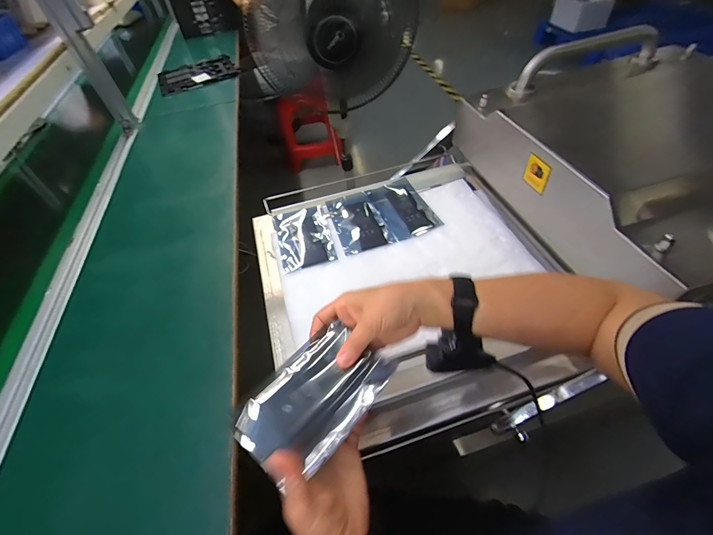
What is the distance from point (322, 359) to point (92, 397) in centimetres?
38.7

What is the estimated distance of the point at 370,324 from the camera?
0.348 m

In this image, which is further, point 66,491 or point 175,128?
point 175,128

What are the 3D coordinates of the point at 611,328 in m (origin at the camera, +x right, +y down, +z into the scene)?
(0.245, 0.059, 0.327)

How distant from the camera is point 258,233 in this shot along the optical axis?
2.297 ft

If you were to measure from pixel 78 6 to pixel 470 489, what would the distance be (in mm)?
1516

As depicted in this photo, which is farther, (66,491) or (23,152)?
(23,152)

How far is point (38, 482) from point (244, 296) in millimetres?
338

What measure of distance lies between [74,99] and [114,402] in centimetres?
208.3

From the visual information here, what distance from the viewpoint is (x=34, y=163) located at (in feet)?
3.337

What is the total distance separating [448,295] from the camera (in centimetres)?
36.3

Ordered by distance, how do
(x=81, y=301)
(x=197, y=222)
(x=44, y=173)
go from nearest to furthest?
(x=81, y=301) < (x=197, y=222) < (x=44, y=173)

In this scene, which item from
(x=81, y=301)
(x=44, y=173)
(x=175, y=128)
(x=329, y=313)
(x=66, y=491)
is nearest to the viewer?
(x=329, y=313)

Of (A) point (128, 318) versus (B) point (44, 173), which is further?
(B) point (44, 173)

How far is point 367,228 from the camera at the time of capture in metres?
0.634

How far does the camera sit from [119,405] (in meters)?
0.508

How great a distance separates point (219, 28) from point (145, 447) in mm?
1629

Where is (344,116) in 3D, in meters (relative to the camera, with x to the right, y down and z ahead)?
(-0.040, -0.503, 1.136)

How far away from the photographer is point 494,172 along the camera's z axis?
2.041 feet

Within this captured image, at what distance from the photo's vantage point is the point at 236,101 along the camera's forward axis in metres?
1.046

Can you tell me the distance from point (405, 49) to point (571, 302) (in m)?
0.877

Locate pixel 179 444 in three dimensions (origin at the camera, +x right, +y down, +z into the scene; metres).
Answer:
(-0.272, 0.273, 0.525)

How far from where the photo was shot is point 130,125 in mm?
960
